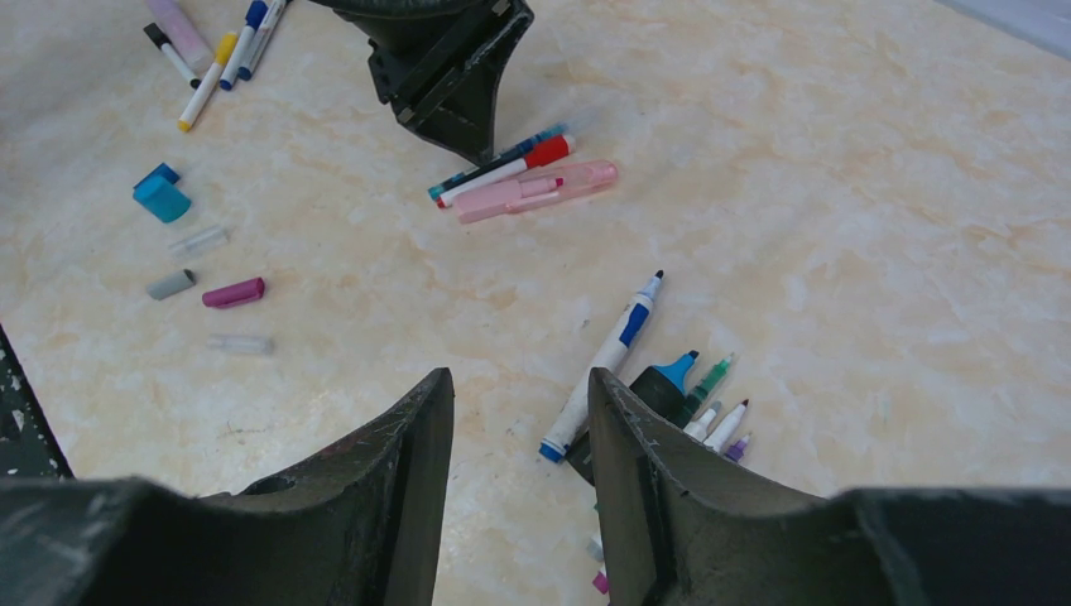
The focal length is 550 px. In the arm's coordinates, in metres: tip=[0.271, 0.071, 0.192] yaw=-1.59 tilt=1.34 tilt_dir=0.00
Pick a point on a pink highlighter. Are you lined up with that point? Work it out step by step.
Pink highlighter: at (548, 186)
Going straight down, the gripper lands at: (553, 488)
Error right in the image ≈ 0.001 m
Error up in the image ≈ 0.204 m
Image right, in the arm's axes = (cos(yaw), sin(yaw)) = (cos(-1.59), sin(-1.59)) = (-0.019, -1.000)
Image up, in the arm's axes = (-sin(yaw), cos(yaw)) = (1.000, -0.019)
Move = error right · image right + error up · image up = 0.001 · (-0.019, -1.000) + 0.204 · (1.000, -0.019) = (0.204, -0.005) m
Goal = tip + move = (0.271, 0.071) + (0.204, -0.005) = (0.475, 0.066) m
Length of the move = √(0.204² + (-0.005)²) = 0.204 m
Lined up (within 0.02 m)? 0.204 ≥ 0.02, so no
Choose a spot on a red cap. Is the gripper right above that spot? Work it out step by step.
Red cap: at (552, 150)
Going straight down, the gripper lands at: (553, 488)
Error right in the image ≈ 0.004 m
Error up in the image ≈ 0.235 m
Image right, in the arm's axes = (cos(yaw), sin(yaw)) = (cos(-1.59), sin(-1.59)) = (-0.019, -1.000)
Image up, in the arm's axes = (-sin(yaw), cos(yaw)) = (1.000, -0.019)
Move = error right · image right + error up · image up = 0.004 · (-0.019, -1.000) + 0.235 · (1.000, -0.019) = (0.235, -0.008) m
Goal = tip + move = (0.271, 0.071) + (0.235, -0.008) = (0.506, 0.063) m
Length of the move = √(0.235² + (-0.008)²) = 0.235 m
Lined up (within 0.02 m)? 0.235 ≥ 0.02, so no
